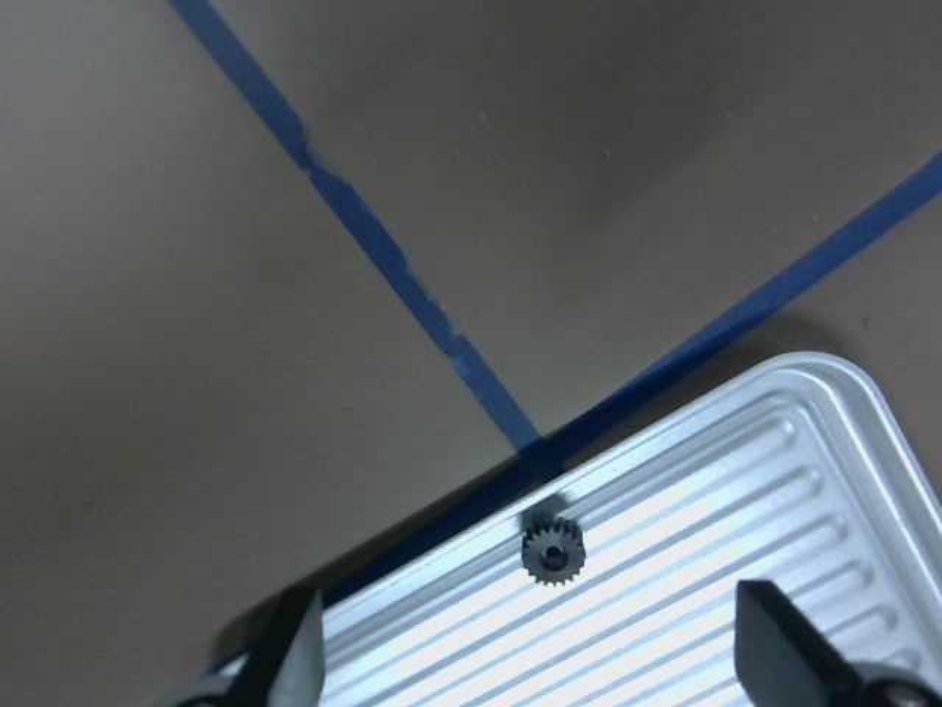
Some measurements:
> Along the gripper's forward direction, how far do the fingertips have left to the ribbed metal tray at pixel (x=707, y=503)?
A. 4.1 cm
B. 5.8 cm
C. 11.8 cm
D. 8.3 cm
D. 8.3 cm
